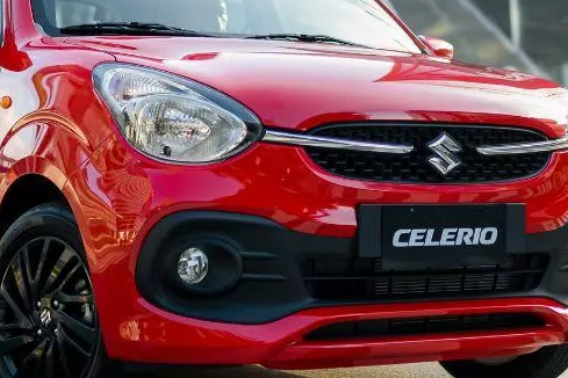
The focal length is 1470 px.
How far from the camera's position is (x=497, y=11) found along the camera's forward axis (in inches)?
2865

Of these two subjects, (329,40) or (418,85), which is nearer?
(418,85)

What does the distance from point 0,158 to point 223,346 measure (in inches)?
47.0

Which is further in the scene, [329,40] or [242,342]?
[329,40]

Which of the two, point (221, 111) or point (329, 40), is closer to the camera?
point (221, 111)

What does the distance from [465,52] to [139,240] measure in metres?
66.8

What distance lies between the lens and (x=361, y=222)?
4.40 meters

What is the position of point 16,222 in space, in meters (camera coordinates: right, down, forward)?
(-0.89, 0.11, 4.83)

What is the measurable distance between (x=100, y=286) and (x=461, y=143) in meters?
1.21

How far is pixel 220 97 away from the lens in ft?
14.3

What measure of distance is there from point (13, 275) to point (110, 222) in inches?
27.3

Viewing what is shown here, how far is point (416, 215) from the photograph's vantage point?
447 centimetres

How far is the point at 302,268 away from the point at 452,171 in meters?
0.58

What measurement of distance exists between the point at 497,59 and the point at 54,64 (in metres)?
67.4

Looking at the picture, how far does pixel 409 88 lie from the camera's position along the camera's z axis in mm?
4627

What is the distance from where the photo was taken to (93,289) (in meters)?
4.44

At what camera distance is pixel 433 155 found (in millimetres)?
4533

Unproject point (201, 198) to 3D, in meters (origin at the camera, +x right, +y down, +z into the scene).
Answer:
(-0.24, 0.03, 4.25)

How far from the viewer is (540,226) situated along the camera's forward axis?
4.75 metres

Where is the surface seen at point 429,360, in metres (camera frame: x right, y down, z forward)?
(0.45, 0.53, 4.58)

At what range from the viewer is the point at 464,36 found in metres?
72.1
